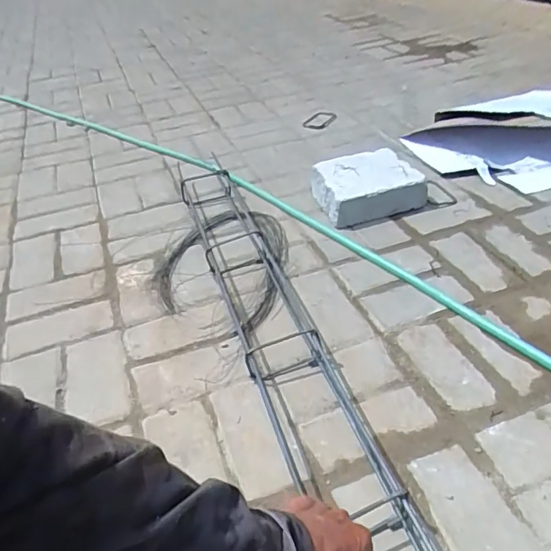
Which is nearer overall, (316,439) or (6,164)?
(316,439)

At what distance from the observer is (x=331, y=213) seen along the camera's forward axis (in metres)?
1.13

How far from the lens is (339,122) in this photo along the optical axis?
5.225 feet

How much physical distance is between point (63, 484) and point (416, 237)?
2.981ft

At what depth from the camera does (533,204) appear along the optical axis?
1.12 metres

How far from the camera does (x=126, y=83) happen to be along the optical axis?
210.5 cm

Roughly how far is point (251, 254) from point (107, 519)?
78.0 centimetres

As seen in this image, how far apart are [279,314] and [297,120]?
0.93 metres

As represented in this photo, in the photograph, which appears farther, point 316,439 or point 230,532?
point 316,439

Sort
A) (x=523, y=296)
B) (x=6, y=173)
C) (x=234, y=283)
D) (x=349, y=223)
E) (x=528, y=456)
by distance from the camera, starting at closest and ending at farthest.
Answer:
(x=528, y=456)
(x=523, y=296)
(x=234, y=283)
(x=349, y=223)
(x=6, y=173)

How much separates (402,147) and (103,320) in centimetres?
91.8

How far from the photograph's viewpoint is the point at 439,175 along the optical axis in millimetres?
1295

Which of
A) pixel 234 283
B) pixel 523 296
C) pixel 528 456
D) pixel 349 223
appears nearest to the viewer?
pixel 528 456

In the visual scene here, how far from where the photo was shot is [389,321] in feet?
2.91

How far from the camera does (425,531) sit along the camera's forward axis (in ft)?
1.97

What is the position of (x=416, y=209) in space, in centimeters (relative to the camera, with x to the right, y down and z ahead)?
(32.5, -15.3, 115.6)

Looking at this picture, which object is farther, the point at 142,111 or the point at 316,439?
the point at 142,111

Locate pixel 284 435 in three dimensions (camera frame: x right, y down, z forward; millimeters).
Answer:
(13, 232, 723)

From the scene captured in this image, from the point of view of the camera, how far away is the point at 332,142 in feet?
4.94

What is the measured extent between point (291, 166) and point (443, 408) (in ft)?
3.15

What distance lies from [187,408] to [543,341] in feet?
1.93

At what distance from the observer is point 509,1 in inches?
86.61

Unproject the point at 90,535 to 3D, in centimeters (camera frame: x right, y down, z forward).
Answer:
(-11.5, 16.2, 31.2)
